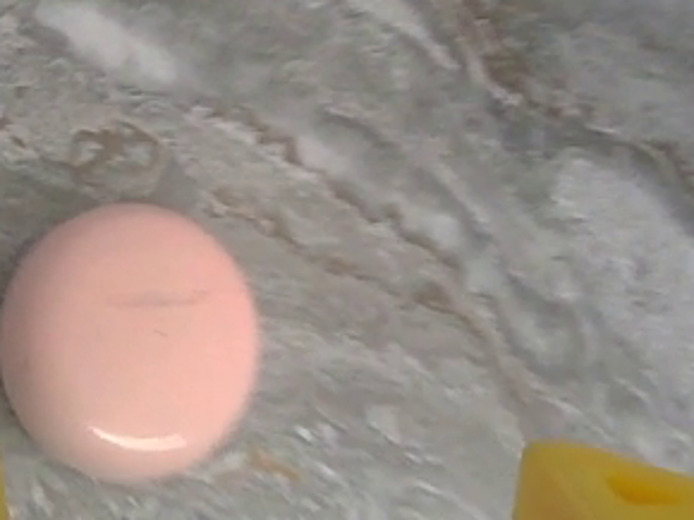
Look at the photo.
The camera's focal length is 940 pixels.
The surface at <530, 245> to the pink case located at <132, 339>, how far? Use cm. around 13.4 cm
How far from the camera would you say the pink case located at <132, 339> is? Use cm. around 16.1 cm
Which of the two, the surface at <82, 468> or the surface at <613, 410>, is further from the camera? the surface at <613, 410>
quick q: the surface at <321, 283> farther from cam than the surface at <530, 245>? nope
Need the closer of the surface at <149, 140> and the surface at <482, 458> to the camera. the surface at <149, 140>
